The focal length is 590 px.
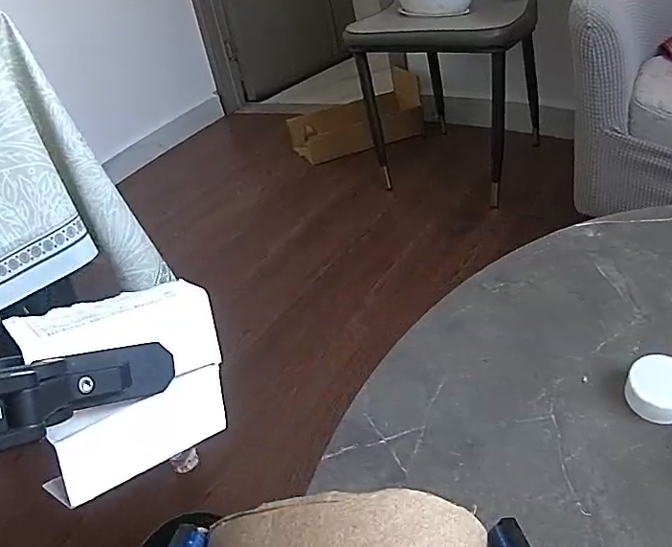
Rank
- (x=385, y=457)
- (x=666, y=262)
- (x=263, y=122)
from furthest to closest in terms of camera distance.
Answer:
(x=263, y=122) > (x=666, y=262) > (x=385, y=457)

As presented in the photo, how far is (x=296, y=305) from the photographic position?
1.197 metres

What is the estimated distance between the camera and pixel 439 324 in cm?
27.5

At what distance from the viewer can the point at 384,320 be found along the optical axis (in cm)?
110.6

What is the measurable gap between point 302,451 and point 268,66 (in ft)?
6.570

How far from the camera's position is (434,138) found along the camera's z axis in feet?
5.845

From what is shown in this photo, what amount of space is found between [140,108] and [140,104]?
15 mm

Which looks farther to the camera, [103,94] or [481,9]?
[103,94]

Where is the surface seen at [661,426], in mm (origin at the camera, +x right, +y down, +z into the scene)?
(130, 56, 202)

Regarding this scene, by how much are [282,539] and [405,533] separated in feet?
0.071

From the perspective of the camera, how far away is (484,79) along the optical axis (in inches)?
67.50

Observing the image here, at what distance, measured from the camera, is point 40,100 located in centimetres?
52.9

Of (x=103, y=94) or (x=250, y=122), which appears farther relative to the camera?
(x=250, y=122)

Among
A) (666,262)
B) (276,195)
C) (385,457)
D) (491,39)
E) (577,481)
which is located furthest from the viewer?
(276,195)

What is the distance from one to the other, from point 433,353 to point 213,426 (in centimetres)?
10.2

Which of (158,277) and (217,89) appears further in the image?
(217,89)

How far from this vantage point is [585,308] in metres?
0.266

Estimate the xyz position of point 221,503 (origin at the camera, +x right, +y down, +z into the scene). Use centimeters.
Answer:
(-17.5, 34.1, 82.4)

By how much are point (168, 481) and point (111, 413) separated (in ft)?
2.497

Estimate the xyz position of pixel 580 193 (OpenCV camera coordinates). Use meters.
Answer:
(0.478, -0.172, 1.087)

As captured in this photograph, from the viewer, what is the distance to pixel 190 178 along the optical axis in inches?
74.57

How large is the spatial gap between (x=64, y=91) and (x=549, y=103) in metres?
1.564

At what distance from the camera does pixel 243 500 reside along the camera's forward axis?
2.691 feet
